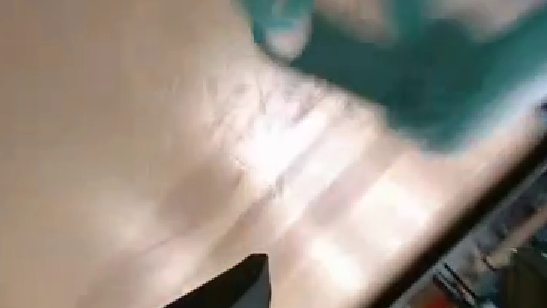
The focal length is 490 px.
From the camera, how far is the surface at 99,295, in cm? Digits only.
17.5

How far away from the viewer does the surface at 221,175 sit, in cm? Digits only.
16.7

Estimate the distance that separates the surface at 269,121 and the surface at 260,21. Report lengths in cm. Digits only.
4.1

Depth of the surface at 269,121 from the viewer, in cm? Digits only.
16.1

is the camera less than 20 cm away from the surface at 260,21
yes

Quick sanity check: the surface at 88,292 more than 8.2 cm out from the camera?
yes

